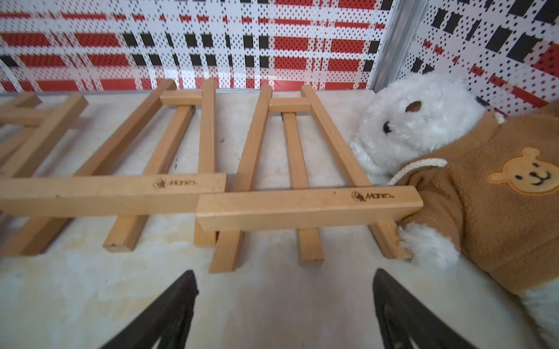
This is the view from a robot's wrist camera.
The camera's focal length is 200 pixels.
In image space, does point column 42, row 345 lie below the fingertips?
Yes.
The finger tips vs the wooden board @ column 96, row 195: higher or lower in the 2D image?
Lower.
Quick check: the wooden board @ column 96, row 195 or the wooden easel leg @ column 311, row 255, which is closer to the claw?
The wooden easel leg.
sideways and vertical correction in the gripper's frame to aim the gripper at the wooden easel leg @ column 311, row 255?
Right 2.6 cm / down 5.1 cm.
